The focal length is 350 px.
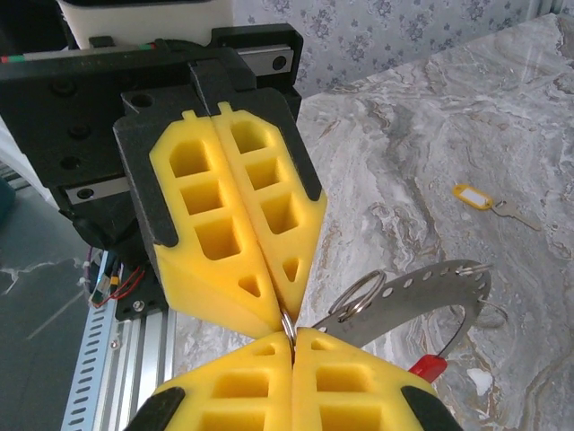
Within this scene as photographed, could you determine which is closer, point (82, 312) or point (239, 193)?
point (239, 193)

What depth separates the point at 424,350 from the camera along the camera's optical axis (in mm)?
325

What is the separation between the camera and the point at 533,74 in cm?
52.6

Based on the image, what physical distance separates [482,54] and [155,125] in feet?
2.191

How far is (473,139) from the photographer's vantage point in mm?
475

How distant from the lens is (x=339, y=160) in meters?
0.521

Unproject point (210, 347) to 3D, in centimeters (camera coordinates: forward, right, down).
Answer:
(38.5, -8.6, 14.6)

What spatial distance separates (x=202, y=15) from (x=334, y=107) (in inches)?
20.39

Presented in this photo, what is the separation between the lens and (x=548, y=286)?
0.330 metres

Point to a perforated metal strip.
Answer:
(422, 292)

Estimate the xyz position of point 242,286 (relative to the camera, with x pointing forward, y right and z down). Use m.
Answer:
(0.091, -0.012, 0.018)

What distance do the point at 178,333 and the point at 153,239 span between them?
36.2cm

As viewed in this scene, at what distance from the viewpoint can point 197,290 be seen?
90mm

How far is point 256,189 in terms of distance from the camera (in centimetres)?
9.8

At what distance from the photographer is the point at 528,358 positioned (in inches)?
11.76

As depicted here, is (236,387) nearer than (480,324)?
Yes

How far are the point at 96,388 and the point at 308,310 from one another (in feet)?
0.837

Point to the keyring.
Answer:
(430, 366)

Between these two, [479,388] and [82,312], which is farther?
[82,312]
